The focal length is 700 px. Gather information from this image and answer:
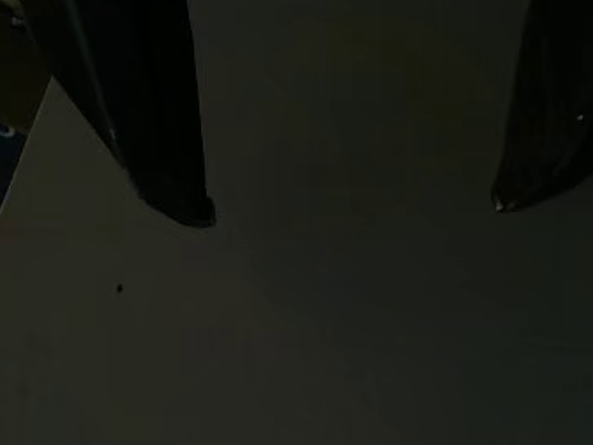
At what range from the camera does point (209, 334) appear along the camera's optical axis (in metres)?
0.12

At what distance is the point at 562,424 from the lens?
0.352 ft

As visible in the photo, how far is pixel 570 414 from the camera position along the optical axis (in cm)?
10.8

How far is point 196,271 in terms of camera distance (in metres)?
0.13

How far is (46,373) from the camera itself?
0.12m

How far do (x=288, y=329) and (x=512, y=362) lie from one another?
0.04 metres

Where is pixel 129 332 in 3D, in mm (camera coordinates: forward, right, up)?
(123, -29, -20)

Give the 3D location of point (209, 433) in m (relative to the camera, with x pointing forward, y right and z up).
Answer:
(0.112, -0.014, -0.034)

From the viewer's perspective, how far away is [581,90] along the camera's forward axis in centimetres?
8.4

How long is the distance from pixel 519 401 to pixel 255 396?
0.140 ft

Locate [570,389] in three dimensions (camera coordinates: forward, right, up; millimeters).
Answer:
(109, 44, -26)

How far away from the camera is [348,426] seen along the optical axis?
110mm

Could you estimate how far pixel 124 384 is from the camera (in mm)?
119

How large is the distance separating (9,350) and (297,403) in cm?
5.4

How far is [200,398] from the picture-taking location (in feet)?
0.38

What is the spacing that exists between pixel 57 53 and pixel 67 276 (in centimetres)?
6.1

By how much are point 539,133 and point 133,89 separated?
0.05 metres
